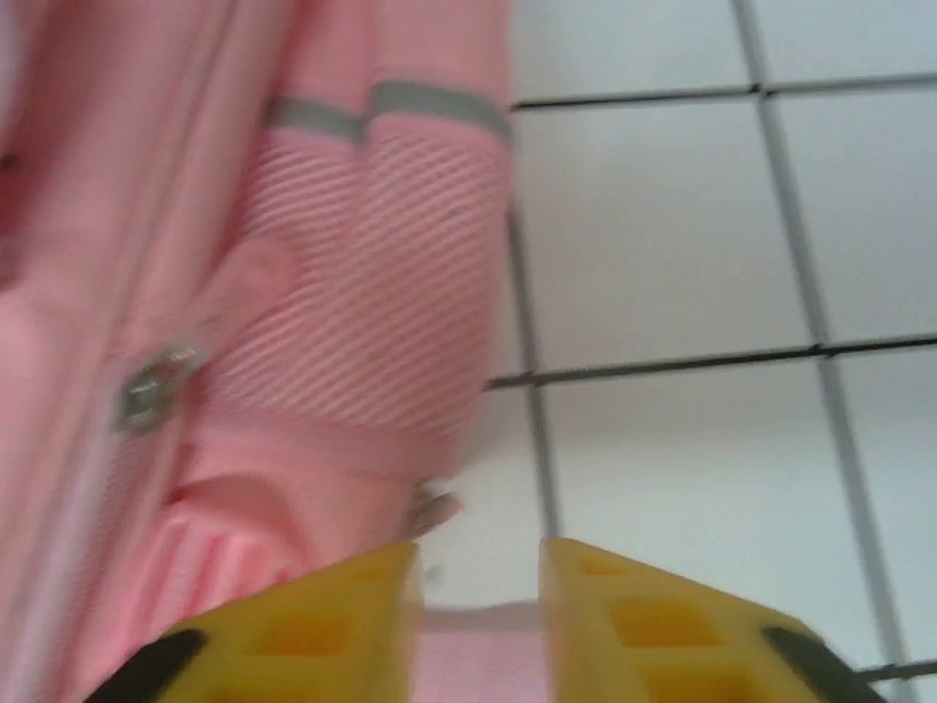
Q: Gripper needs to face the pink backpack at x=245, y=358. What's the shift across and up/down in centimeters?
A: left 5 cm, up 2 cm
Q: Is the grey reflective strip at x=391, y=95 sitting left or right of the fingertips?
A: left
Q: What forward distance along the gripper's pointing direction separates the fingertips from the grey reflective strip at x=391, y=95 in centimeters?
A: 9 cm
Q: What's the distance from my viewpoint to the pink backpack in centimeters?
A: 13 cm
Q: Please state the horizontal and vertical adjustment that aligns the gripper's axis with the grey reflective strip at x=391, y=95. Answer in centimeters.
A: left 2 cm, up 7 cm
